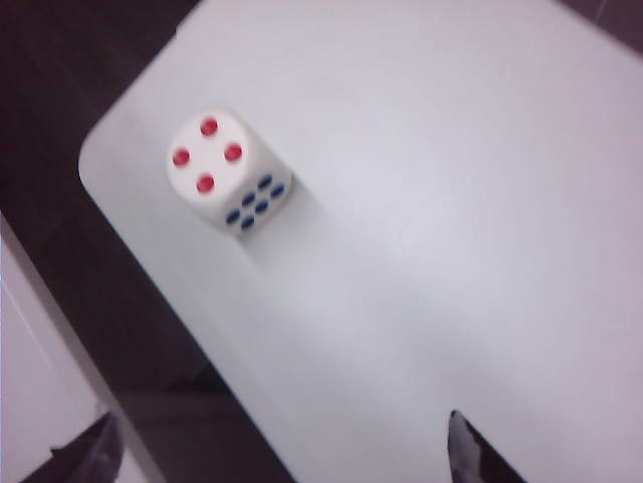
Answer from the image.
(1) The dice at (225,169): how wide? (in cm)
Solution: 7.7 centimeters
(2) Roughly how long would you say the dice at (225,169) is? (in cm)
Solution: close to 11.1 centimeters
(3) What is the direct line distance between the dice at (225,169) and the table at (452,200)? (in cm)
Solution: Straight line: 19.6 centimeters.
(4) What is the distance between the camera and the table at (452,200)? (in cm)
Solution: About 40.1 centimeters from the camera.
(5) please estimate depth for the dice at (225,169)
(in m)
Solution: About 0.366 meters.
